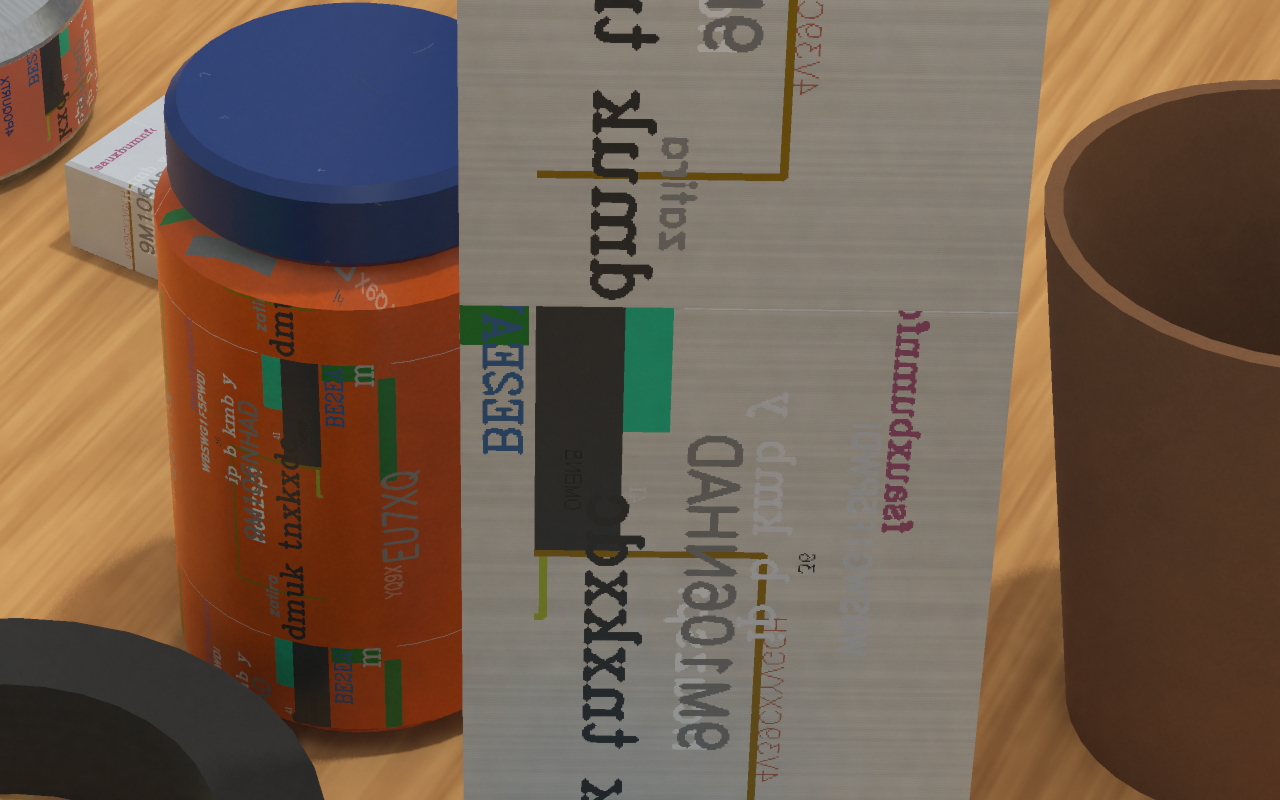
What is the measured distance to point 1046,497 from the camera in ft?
2.26

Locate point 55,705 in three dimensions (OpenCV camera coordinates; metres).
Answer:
(-0.095, 0.050, 0.605)

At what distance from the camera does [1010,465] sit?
2.288ft

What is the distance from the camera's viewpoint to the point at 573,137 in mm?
449

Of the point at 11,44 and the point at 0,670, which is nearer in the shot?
the point at 0,670

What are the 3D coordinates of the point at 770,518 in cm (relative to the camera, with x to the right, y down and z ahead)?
(1.7, 1.5, 48.3)

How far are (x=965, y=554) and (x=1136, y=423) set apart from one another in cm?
9.3

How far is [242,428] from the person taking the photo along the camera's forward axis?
1.944ft

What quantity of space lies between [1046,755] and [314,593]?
0.13 metres

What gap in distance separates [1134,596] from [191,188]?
16.4cm

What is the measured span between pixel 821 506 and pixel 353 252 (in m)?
0.12

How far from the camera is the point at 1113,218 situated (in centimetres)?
61.3

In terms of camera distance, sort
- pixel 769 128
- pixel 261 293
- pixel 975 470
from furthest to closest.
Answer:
pixel 261 293
pixel 975 470
pixel 769 128

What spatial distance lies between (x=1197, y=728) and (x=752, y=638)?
0.14 metres

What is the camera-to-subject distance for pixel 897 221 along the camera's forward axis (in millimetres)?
456

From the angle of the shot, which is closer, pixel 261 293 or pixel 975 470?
pixel 975 470

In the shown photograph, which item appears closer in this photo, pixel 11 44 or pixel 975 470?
pixel 975 470

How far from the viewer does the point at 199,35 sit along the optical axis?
2.683ft

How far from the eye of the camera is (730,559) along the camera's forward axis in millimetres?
487

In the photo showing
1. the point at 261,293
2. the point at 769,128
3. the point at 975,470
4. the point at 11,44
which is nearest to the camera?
the point at 769,128

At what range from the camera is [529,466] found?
1.568 ft

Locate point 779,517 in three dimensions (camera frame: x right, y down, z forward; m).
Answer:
(0.018, 0.015, 0.483)

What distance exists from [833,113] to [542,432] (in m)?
0.06
